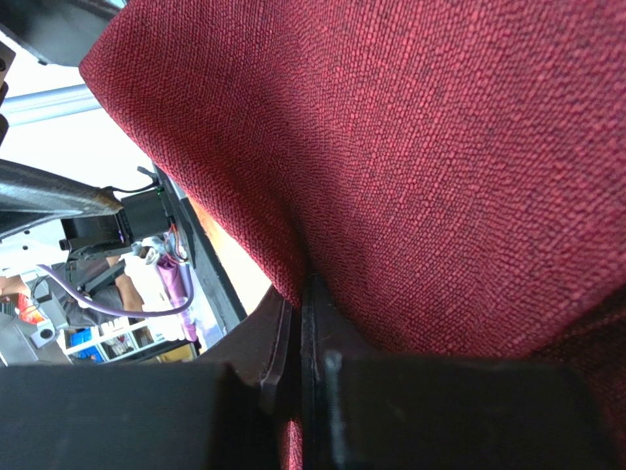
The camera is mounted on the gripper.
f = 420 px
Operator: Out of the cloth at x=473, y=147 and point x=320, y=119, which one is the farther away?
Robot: Point x=320, y=119.
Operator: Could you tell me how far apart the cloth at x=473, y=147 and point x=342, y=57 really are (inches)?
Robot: 1.6 inches.
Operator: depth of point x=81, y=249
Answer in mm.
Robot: 498 millimetres.
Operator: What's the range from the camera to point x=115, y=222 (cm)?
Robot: 54.1 centimetres.
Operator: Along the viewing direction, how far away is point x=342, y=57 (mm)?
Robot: 101 millimetres.
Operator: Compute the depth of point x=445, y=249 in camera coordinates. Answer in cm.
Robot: 9.2 centimetres.
